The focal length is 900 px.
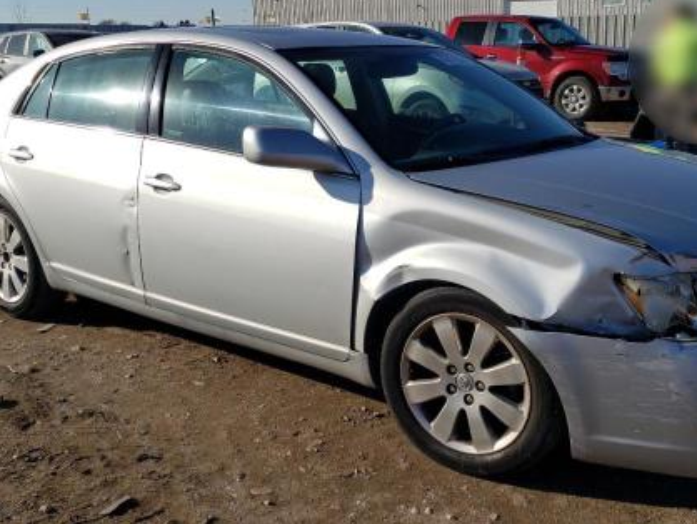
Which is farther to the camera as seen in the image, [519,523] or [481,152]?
[481,152]

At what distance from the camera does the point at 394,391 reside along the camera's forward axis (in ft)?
11.4

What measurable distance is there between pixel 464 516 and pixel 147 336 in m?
2.47

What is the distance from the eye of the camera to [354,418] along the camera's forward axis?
12.9 feet

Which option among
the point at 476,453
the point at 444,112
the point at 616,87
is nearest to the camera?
the point at 476,453

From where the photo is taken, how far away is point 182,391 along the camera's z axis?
426 cm

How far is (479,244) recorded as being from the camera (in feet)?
10.4

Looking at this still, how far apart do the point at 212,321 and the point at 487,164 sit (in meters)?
1.43

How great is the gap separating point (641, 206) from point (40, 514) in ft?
7.82

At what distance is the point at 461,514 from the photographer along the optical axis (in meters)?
3.13

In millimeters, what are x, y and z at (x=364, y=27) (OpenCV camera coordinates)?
(238, -3478, 13423)

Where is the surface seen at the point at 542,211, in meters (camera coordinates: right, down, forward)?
(0.68, -0.18, 3.14)

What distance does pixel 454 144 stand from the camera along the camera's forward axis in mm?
3885

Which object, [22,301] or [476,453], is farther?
[22,301]

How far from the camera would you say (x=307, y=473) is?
3471 mm

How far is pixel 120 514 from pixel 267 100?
1.81 m

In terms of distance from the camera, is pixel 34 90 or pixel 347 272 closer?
pixel 347 272

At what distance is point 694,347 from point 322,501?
4.58 feet

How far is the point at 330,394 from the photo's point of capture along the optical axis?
13.7 ft

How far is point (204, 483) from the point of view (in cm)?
342

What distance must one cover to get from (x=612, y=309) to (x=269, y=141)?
4.75 feet

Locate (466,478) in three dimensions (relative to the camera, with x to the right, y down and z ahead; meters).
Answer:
(0.44, 0.81, 3.36)

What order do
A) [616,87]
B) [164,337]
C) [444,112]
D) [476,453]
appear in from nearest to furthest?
[476,453]
[444,112]
[164,337]
[616,87]
